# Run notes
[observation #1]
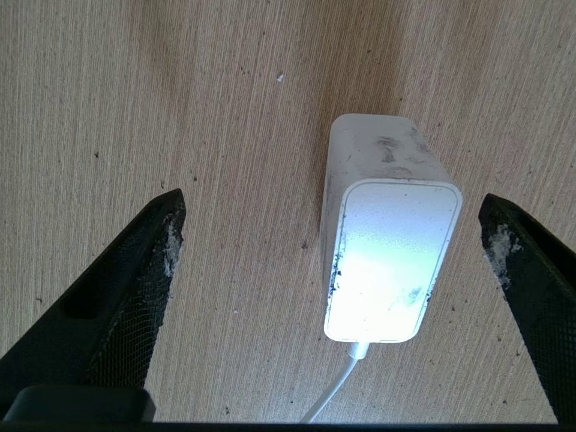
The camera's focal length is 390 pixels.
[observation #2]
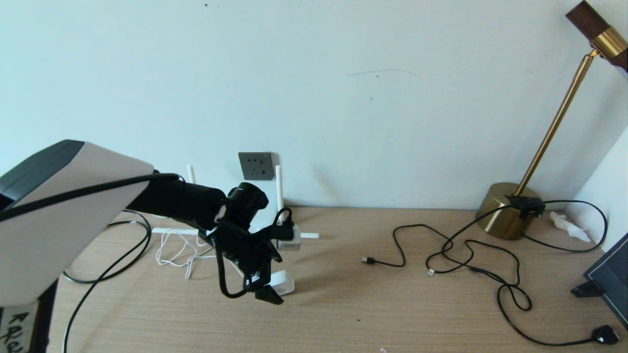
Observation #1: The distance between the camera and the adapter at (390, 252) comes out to 9.8 centimeters.
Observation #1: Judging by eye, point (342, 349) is 17.1 centimeters from the camera.
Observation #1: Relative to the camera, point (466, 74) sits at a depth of 14.2 centimeters.
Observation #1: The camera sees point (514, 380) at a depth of 17.6 centimeters.
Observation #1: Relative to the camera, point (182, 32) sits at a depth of 13.8 centimeters.
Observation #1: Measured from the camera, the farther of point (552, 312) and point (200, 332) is point (200, 332).
